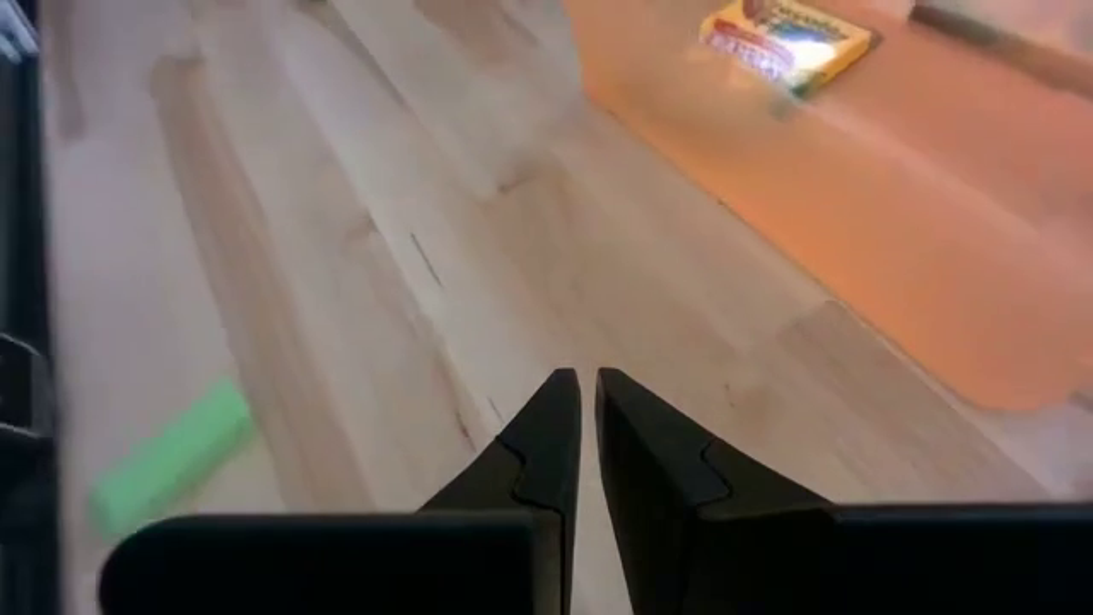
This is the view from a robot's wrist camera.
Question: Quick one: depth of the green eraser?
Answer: Approx. 189 millimetres.

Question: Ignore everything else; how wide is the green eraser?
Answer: Approx. 23 millimetres.

